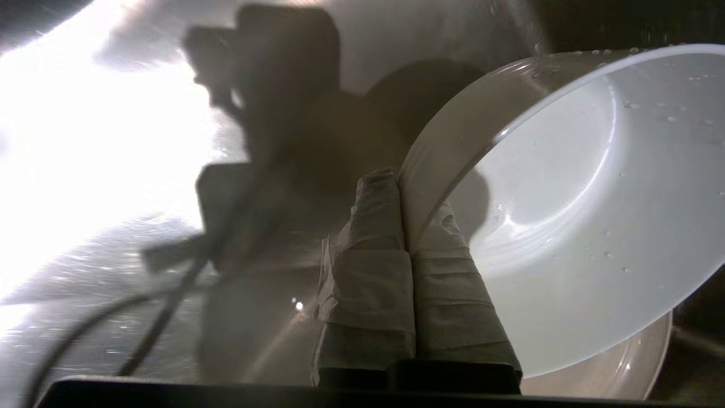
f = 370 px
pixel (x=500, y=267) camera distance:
7.2 inches
